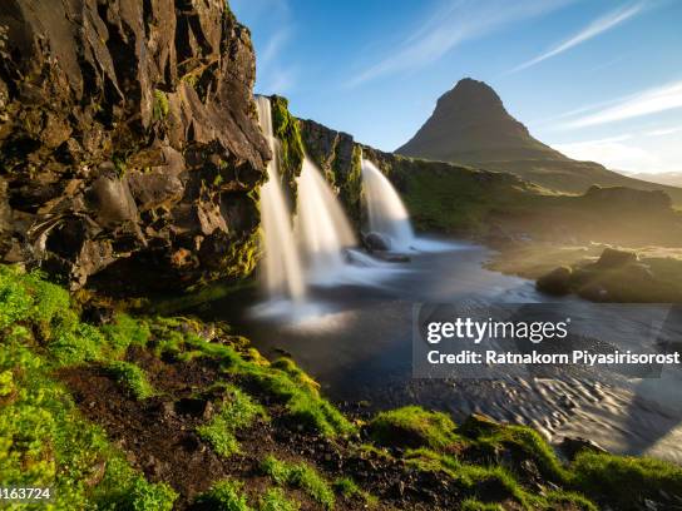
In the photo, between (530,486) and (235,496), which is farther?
(530,486)

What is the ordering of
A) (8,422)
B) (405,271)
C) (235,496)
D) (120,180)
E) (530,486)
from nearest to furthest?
(8,422) → (235,496) → (530,486) → (120,180) → (405,271)

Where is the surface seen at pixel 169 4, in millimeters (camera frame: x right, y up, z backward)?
(-8809, 12947, -18069)

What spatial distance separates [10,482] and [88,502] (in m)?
1.90

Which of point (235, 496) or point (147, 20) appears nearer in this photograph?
point (235, 496)

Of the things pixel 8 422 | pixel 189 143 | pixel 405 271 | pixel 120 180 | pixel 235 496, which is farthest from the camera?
pixel 405 271

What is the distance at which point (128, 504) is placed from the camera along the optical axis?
6.85 meters

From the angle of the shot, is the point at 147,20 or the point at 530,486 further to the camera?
the point at 147,20

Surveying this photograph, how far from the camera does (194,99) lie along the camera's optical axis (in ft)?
75.8

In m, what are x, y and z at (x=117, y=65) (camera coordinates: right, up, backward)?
(-9.35, 7.94, -14.68)

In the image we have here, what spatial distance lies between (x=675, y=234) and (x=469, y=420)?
309ft

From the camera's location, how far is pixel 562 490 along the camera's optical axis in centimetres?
1203

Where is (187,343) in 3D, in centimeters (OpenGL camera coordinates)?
(-831, -479, -1898)

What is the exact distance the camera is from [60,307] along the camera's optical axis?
48.2 ft

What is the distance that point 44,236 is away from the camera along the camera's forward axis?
51.1 feet

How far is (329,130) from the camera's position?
196 ft

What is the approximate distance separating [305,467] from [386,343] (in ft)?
48.6

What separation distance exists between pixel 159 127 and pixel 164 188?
12.6ft

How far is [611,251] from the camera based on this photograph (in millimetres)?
41631

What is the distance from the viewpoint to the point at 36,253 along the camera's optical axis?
15013mm

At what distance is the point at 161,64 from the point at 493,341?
27.2 m

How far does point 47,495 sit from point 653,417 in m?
23.4

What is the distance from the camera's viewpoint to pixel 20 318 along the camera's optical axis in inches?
460
